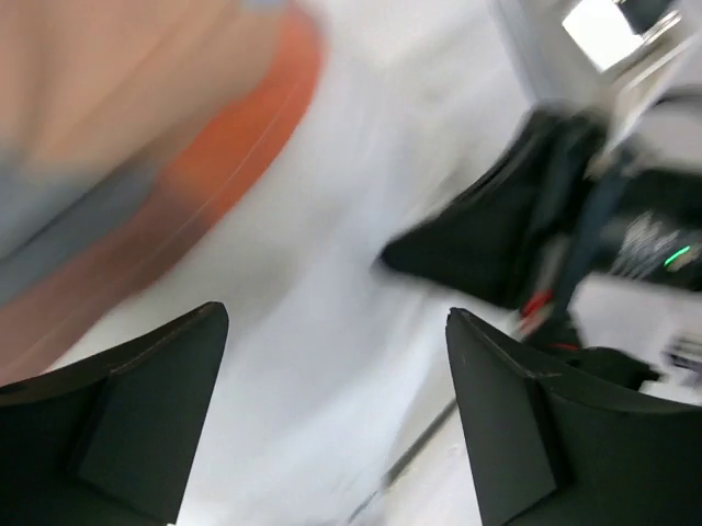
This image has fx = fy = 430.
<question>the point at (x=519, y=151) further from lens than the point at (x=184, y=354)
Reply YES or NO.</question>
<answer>YES.</answer>
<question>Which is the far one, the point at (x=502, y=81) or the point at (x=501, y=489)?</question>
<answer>The point at (x=502, y=81).</answer>
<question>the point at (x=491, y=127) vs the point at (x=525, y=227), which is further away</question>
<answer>The point at (x=491, y=127).</answer>
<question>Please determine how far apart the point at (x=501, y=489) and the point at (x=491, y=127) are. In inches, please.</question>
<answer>17.4 in.</answer>
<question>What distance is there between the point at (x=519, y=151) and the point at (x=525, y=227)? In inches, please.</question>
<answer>1.5 in.</answer>
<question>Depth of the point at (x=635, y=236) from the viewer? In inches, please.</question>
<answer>7.7 in.</answer>
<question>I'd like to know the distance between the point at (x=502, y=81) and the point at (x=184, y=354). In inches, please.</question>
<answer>18.6 in.</answer>
